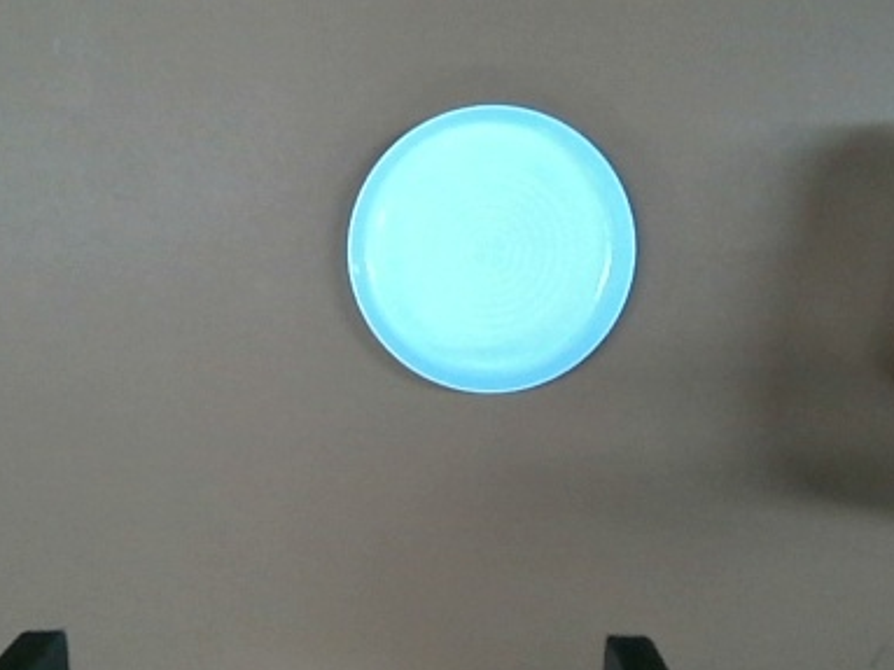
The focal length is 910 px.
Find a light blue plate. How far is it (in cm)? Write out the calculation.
Position in the image: (491, 227)
Endpoints: (348, 248), (636, 248)
Size in pixels = 636 - 348 = 288 px
Physical size: about 18.8 cm
Distance from the camera = focal length * physical size / size in pixels = 910 * 18.8 / 288 = 59.4 cm
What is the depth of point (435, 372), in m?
0.60
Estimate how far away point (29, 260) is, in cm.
61.1
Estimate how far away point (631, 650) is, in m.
0.14
